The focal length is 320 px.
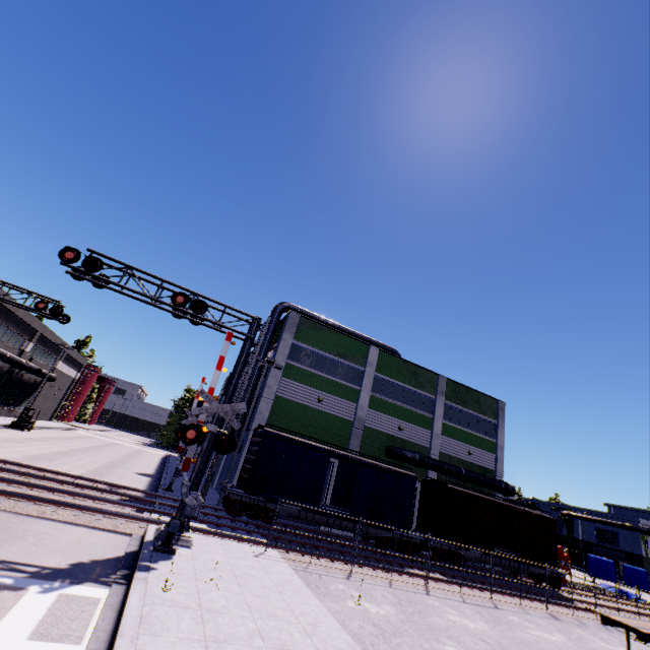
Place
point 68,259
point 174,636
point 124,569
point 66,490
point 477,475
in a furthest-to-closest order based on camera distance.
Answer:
point 477,475 > point 66,490 > point 68,259 > point 124,569 > point 174,636

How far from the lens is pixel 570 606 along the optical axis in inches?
773

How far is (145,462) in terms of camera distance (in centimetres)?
3591

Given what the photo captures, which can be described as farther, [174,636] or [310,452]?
[310,452]

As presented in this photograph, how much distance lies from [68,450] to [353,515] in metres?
25.9

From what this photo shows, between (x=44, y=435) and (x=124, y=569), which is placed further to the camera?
(x=44, y=435)

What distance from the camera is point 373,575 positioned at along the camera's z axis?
1477 centimetres

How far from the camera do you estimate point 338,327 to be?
29.9 m

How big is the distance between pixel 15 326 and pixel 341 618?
4145 centimetres

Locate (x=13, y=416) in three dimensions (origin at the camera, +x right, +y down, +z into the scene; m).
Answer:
(-39.63, 11.70, 41.38)

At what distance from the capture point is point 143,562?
902 cm

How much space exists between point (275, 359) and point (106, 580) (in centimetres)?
1804

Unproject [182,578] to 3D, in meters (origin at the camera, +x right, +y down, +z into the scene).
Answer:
(-3.84, 6.82, 8.74)

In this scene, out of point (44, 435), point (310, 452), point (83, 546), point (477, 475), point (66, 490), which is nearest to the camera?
point (83, 546)

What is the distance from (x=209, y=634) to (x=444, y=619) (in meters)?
10.8

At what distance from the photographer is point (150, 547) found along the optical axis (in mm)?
10219

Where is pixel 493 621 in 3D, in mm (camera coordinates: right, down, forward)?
(7422, 13073, 14352)

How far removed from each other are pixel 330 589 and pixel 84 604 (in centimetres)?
860

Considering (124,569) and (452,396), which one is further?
(452,396)

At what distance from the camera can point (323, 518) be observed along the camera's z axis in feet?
62.6

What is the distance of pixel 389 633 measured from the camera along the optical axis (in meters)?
10.2

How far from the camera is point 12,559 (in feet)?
25.8

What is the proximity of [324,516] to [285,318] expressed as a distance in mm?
15163
